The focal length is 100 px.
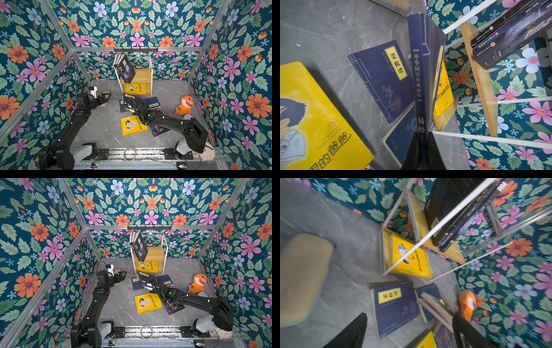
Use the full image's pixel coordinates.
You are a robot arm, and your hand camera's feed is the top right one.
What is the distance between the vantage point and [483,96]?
0.765ft

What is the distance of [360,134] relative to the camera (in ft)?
0.681

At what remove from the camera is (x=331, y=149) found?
16.1cm

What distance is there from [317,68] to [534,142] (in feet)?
1.473

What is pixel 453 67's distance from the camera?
0.534m

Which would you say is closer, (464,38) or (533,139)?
(464,38)

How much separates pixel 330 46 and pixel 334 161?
202 mm

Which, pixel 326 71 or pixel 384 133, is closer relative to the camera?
pixel 326 71

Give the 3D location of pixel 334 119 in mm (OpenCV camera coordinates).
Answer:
(-154, 62, 167)

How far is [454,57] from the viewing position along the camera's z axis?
1.709 feet

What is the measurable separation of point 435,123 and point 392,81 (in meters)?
0.212

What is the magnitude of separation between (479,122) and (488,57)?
0.420 m

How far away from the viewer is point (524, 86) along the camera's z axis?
1.266 feet

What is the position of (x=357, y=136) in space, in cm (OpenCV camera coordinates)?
(-12.7, 10.0, 18.6)

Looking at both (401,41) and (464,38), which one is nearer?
(464,38)

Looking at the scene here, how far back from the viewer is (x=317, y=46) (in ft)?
0.600

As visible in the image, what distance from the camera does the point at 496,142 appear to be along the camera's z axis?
1.616 ft
